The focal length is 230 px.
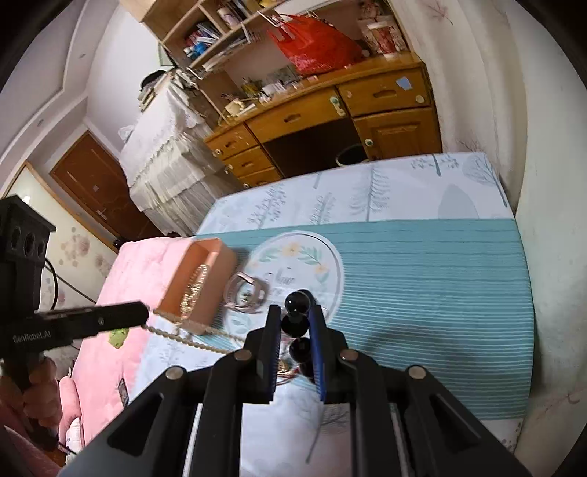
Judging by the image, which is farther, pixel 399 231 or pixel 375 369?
pixel 399 231

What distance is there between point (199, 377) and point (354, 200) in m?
0.324

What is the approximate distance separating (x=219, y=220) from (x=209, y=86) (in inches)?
46.03

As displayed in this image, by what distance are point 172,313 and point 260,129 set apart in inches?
36.26

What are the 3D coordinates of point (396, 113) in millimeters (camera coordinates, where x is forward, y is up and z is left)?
(667, 524, -385)

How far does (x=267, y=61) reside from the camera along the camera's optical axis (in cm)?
103.3

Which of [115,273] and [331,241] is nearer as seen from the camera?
[331,241]

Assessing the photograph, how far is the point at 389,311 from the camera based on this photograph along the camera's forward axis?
0.716ft

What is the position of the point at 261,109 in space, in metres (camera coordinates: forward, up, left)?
(0.858, 0.645, 0.148)

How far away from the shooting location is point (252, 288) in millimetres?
342

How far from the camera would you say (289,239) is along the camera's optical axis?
1.187 feet

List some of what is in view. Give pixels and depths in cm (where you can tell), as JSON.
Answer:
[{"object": "red bag", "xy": [315, 40]}, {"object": "pink quilt", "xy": [121, 293], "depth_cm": 106.2}, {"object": "gold chain", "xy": [191, 339]}, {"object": "tree-printed cloth", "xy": [403, 191], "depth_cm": 29.6}, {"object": "wooden desk", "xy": [323, 113], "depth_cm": 79.2}]

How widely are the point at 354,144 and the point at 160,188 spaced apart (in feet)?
4.825

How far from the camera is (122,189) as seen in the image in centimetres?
254.9

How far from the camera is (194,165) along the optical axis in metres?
1.217

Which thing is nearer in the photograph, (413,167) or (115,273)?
(413,167)

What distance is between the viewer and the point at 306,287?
0.960 feet

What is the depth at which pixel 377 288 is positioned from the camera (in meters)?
0.241
